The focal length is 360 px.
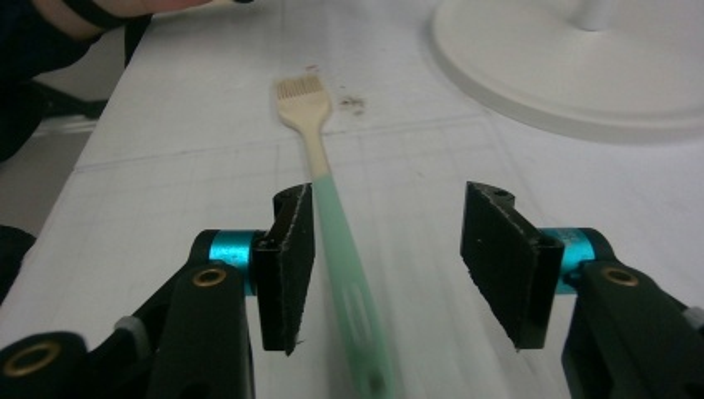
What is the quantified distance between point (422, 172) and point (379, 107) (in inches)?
2.37

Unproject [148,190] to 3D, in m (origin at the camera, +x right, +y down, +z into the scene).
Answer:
(-0.110, -0.005, 0.195)

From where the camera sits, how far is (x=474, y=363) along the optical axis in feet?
0.426

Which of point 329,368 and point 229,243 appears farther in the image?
point 329,368

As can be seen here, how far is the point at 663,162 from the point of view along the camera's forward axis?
183 millimetres

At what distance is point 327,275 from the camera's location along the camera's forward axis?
6.14 inches

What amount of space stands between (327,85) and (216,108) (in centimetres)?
7.5

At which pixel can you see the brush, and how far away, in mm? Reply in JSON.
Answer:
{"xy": [321, 172], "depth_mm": 194}

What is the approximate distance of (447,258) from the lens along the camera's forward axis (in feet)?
0.515

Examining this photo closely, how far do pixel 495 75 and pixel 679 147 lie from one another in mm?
103

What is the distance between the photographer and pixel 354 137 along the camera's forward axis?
0.211 meters

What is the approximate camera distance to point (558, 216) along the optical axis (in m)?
0.166

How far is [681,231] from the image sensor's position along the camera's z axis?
0.515 feet

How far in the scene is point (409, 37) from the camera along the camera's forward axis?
280 millimetres

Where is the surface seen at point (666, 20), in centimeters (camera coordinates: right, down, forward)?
(21.5, -12.2, 24.6)

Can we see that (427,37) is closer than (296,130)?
No

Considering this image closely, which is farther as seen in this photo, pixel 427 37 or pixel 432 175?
pixel 427 37

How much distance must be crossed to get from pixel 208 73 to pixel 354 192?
6.35 inches
